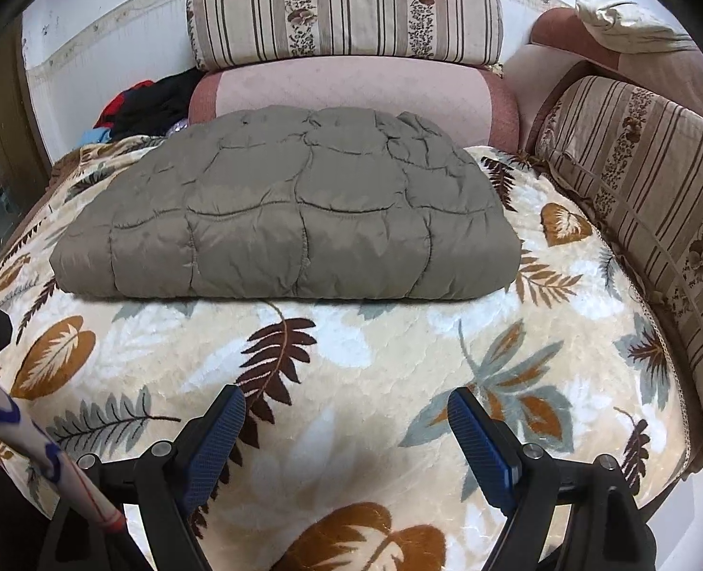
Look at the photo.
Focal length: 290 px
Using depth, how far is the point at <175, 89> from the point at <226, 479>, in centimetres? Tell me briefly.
The distance from the point at <175, 89> to the point at <226, 479> is 90.7 centimetres.
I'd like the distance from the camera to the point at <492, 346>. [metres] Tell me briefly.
In camera coordinates, the point at <492, 346> has a depth of 0.245 metres.
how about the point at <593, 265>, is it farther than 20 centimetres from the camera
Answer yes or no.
yes
